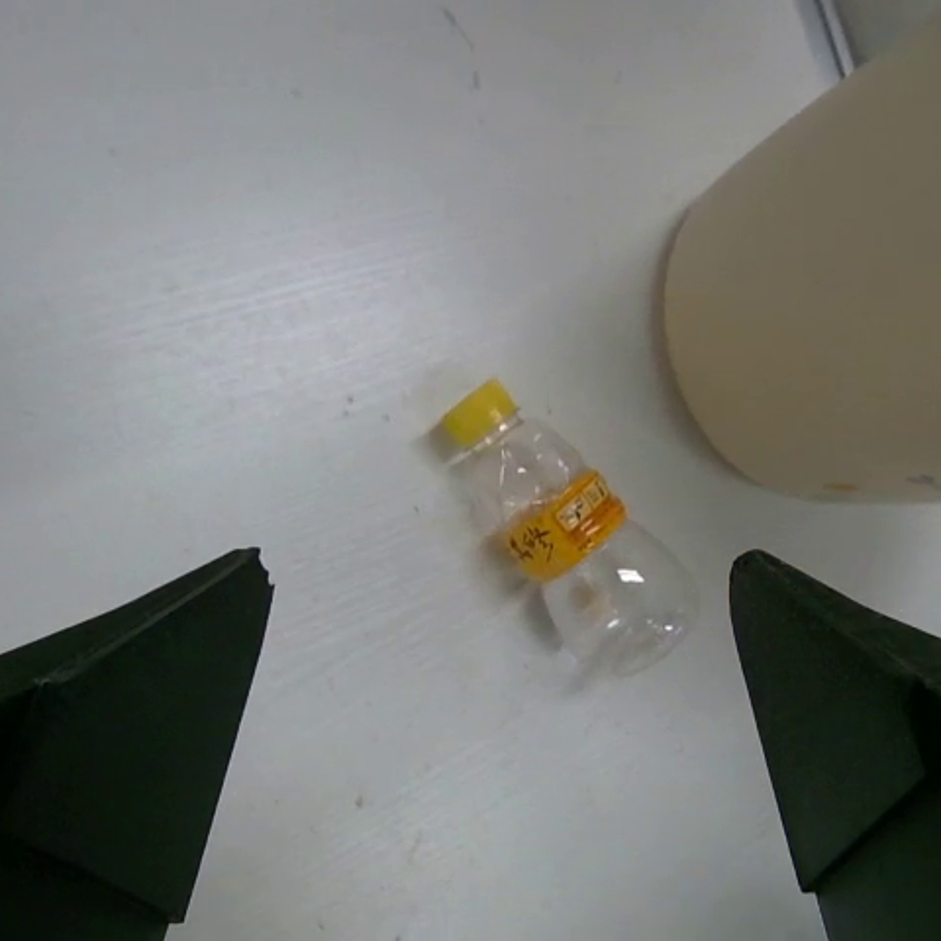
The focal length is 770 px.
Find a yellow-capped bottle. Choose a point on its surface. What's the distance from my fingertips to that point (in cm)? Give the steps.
Where the fingertips would meet: at (496, 565), depth ≈ 14.9 cm
Yellow-capped bottle: at (620, 596), depth ≈ 34.3 cm
Ahead = object depth - fingertip depth = 34.3 - 14.9 = 19.4 cm
Right of the fingertips ≈ 4.8 cm
Down from the fingertips ≈ 3.5 cm
Total distance = sqrt(ahead^2 + right^2 + down^2) = sqrt(19.4^2 + 4.8^2 + 3.5^2) = 20.3 cm
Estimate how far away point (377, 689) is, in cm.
33.9
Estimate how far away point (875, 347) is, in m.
0.296
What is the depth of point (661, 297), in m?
0.428
